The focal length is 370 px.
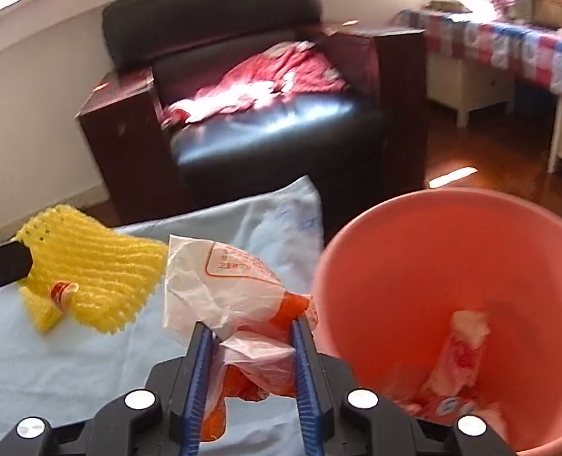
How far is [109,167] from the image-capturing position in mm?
766

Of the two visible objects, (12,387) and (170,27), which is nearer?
(12,387)

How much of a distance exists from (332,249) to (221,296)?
135 millimetres

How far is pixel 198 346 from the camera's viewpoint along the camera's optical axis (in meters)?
0.101

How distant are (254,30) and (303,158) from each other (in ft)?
2.056

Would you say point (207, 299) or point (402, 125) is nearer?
point (207, 299)

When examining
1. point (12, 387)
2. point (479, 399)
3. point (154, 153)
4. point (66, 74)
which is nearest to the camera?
point (12, 387)

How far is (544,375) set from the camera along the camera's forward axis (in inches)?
9.52

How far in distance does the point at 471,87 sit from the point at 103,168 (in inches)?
60.91

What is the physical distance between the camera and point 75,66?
116.5 centimetres

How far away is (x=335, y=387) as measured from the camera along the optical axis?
3.43 inches

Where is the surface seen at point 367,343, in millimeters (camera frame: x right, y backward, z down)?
(79, -313, 103)

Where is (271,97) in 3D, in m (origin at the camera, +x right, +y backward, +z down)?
(-0.024, -1.054, -0.389)

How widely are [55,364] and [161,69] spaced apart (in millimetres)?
1091

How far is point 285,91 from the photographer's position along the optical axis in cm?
107.4

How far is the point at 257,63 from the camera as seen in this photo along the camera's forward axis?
3.717ft

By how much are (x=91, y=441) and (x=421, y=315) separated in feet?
1.090

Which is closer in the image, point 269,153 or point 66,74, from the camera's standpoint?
point 269,153

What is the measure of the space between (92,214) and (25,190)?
1.187 ft

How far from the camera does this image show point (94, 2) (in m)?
1.038

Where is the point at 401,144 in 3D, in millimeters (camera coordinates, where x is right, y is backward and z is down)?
(346, -990, -237)

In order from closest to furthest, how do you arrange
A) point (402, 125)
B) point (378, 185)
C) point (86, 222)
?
point (86, 222)
point (402, 125)
point (378, 185)

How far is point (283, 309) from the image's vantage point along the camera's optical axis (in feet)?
0.401
